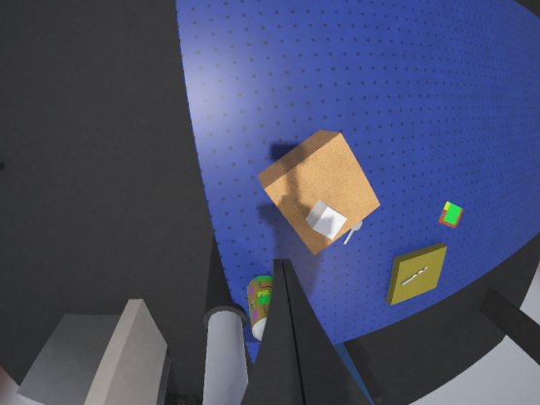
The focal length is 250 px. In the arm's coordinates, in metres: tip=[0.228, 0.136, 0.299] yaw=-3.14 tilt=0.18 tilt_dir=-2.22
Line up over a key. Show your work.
Key: at (354, 229)
Where the gripper would land: (245, 161)
Error right in the image ≈ 0.208 m
Error up in the image ≈ -0.133 m
Image right, in the arm's axes = (cos(yaw), sin(yaw)) = (cos(-3.14), sin(-3.14)) = (-1.000, -0.002)
Image up, in the arm's axes = (-sin(yaw), cos(yaw)) = (0.002, -1.000)
Move = error right × image right + error up × image up = 0.208 × (-1.000, -0.002) + (-0.133) × (0.002, -1.000) = (-0.208, 0.133) m
Target = tip + move = (0.228, 0.136) + (-0.208, 0.133) = (0.020, 0.269) m
Distance to move = √((-0.208)² + 0.133²) = 0.247 m
Lined up before moving (within 0.02 m)? 0.247 ≥ 0.02, so no
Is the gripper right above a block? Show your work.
Block: at (325, 219)
Where the gripper would land: (245, 161)
Error right in the image ≈ 0.095 m
Error up in the image ≈ -0.056 m
Image right, in the arm's axes = (cos(yaw), sin(yaw)) = (cos(-3.14), sin(-3.14)) = (-1.000, -0.002)
Image up, in the arm's axes = (-sin(yaw), cos(yaw)) = (0.002, -1.000)
Move = error right × image right + error up × image up = 0.095 × (-1.000, -0.002) + (-0.056) × (0.002, -1.000) = (-0.095, 0.056) m
Target = tip + move = (0.228, 0.136) + (-0.095, 0.056) = (0.133, 0.192) m
Distance to move = √((-0.095)² + 0.056²) = 0.110 m
Lined up (within 0.02 m)? 0.110 ≥ 0.02, so no
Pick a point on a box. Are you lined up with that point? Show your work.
Box: at (316, 180)
Where the gripper would land: (245, 161)
Error right in the image ≈ 0.091 m
Error up in the image ≈ -0.013 m
Image right, in the arm's axes = (cos(yaw), sin(yaw)) = (cos(-3.14), sin(-3.14)) = (-1.000, -0.002)
Image up, in the arm's axes = (-sin(yaw), cos(yaw)) = (0.002, -1.000)
Move = error right × image right + error up × image up = 0.091 × (-1.000, -0.002) + (-0.013) × (0.002, -1.000) = (-0.091, 0.013) m
Target = tip + move = (0.228, 0.136) + (-0.091, 0.013) = (0.137, 0.149) m
Distance to move = √((-0.091)² + 0.013²) = 0.092 m
Lined up (within 0.02 m)? 0.092 ≥ 0.02, so no
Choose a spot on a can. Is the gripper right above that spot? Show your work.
Can: at (259, 303)
Where the gripper would land: (245, 161)
Error right in the image ≈ 0.013 m
Error up in the image ≈ -0.222 m
Image right, in the arm's axes = (cos(yaw), sin(yaw)) = (cos(-3.14), sin(-3.14)) = (-1.000, -0.002)
Image up, in the arm's axes = (-sin(yaw), cos(yaw)) = (0.002, -1.000)
Move = error right × image right + error up × image up = 0.013 × (-1.000, -0.002) + (-0.222) × (0.002, -1.000) = (-0.013, 0.222) m
Target = tip + move = (0.228, 0.136) + (-0.013, 0.222) = (0.215, 0.358) m
Distance to move = √((-0.013)² + 0.222²) = 0.222 m
Lined up (within 0.02 m)? 0.222 ≥ 0.02, so no
